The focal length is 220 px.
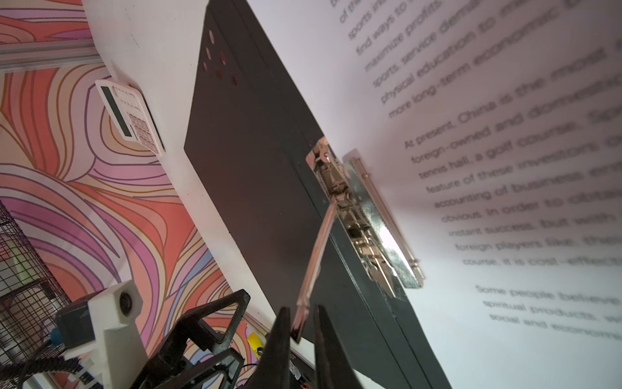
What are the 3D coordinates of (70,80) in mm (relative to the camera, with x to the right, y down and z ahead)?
(-559, -262, 530)

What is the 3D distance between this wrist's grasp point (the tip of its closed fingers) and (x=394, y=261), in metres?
0.064

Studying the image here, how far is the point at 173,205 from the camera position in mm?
612

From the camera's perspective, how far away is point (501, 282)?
0.285 ft

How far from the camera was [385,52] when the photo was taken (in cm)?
8.1

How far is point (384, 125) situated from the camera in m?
0.094

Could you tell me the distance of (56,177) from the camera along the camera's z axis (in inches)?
19.51

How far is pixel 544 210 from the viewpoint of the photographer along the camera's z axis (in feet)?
0.225

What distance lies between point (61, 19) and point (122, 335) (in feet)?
2.129

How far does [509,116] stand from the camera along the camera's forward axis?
6.5 centimetres

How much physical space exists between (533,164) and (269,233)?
0.203 meters

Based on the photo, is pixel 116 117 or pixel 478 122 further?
pixel 116 117

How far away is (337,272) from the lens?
0.559 ft

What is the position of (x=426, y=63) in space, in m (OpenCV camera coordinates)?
(0.043, -0.042, 0.074)

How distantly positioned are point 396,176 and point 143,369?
0.273 meters

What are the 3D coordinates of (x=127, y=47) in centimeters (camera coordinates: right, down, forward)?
(-25.6, -20.5, 32.4)

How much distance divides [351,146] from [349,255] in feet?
0.245

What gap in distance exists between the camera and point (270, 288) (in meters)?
0.317

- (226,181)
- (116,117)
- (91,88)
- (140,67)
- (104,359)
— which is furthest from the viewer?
(91,88)

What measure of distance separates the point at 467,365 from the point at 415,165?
0.358 ft

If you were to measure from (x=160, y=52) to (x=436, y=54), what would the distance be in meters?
0.281

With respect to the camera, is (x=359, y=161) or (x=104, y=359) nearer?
(x=359, y=161)

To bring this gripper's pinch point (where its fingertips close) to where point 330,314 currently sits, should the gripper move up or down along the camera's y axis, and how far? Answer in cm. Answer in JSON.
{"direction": "down", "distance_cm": 5.9}

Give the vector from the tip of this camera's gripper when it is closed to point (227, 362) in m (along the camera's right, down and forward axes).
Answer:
(-0.055, 0.073, 0.076)

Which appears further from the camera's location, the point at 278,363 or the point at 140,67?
the point at 140,67

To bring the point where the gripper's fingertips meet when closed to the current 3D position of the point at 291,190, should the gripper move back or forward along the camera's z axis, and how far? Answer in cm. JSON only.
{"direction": "forward", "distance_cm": 7.2}

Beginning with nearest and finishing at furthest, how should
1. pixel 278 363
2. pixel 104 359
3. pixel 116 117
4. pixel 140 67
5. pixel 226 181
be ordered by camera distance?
pixel 278 363, pixel 104 359, pixel 226 181, pixel 140 67, pixel 116 117
